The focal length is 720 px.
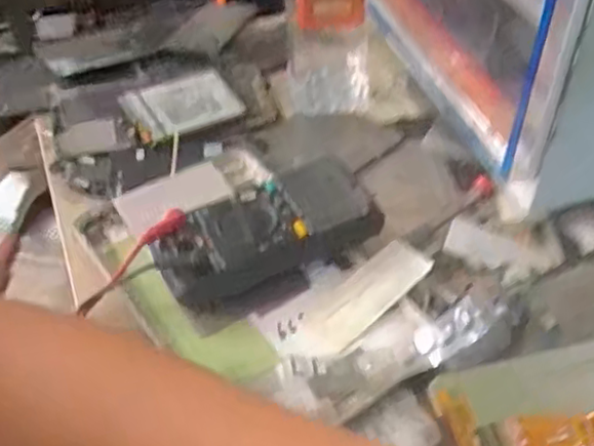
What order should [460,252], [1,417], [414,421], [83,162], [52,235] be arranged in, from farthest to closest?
1. [52,235]
2. [83,162]
3. [460,252]
4. [414,421]
5. [1,417]

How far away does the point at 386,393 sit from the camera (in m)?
0.364

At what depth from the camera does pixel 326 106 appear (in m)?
0.548

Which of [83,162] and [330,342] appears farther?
[83,162]

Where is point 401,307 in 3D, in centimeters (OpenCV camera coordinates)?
(5.8, 4.7, 39.8)

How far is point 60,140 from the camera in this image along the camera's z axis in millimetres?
529

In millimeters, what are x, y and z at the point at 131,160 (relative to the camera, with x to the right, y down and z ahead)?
(-115, -44, 515)

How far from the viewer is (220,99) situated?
55.1 centimetres

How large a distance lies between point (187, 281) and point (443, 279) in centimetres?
15.6

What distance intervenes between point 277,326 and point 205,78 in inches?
9.40

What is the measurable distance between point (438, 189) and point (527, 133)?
9.2 centimetres

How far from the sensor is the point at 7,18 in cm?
179.1

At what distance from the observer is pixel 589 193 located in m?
0.447

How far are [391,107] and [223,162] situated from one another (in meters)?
0.143

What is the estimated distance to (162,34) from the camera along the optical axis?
612mm

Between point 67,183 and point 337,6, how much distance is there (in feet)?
0.720

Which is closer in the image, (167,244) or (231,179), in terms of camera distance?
(167,244)

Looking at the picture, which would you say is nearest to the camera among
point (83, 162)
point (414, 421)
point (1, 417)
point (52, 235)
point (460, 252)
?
point (1, 417)

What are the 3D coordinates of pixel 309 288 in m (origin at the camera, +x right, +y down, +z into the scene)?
(0.007, 0.037, 0.412)

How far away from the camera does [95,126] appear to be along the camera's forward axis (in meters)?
0.527

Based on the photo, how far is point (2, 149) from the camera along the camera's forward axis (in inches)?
59.70

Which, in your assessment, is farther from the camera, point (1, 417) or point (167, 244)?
point (167, 244)
